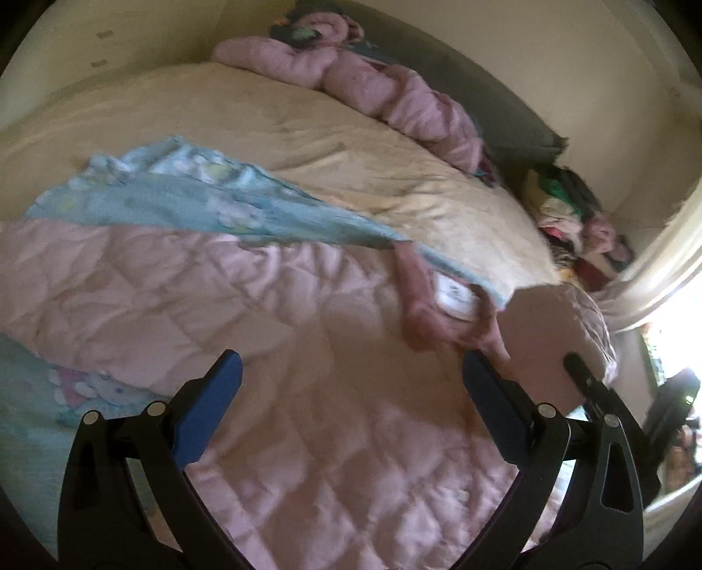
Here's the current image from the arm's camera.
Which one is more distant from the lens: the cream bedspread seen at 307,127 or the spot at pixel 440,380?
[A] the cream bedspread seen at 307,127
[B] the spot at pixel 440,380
A

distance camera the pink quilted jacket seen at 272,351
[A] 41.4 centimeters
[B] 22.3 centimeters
B

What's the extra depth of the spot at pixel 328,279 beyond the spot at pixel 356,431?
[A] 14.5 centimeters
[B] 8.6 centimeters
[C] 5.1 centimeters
B

